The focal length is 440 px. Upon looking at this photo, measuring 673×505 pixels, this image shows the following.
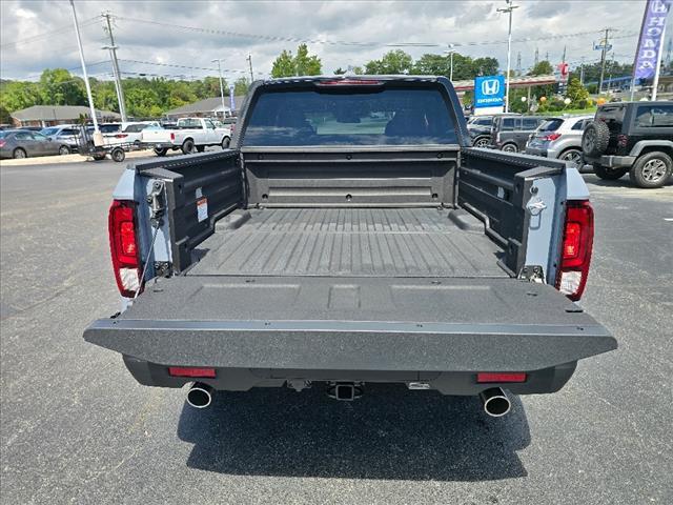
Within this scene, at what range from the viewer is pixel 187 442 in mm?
2752

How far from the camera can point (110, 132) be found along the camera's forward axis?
98.3 ft

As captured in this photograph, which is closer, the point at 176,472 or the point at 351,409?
the point at 176,472

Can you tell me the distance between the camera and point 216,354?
185cm

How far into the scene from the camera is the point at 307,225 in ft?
11.8

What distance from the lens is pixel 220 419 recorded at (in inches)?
117

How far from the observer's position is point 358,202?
4141mm

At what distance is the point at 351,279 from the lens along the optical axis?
243 cm

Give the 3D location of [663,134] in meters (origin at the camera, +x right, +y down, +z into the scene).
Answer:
(8.28, -3.00, 11.23)

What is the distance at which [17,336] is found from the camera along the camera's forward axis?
4203 mm

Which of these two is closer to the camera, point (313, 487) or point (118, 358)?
point (313, 487)

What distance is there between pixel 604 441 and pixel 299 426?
73.7 inches

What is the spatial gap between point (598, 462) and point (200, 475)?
2252 mm

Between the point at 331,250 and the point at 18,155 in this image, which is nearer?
the point at 331,250

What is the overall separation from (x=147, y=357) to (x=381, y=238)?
6.09 feet

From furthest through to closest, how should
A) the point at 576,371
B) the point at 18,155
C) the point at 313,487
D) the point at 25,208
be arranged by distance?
1. the point at 18,155
2. the point at 25,208
3. the point at 576,371
4. the point at 313,487

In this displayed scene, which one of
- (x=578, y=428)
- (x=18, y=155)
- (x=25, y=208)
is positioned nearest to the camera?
(x=578, y=428)

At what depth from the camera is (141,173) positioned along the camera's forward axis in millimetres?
2324

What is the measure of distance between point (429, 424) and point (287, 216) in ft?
6.68

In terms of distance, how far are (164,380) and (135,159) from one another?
25838mm

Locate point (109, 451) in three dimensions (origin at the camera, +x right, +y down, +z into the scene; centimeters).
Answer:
(-135, 119, 265)

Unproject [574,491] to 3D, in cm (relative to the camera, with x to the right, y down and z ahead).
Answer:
(124, 125, 231)

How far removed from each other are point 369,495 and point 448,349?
42.4 inches
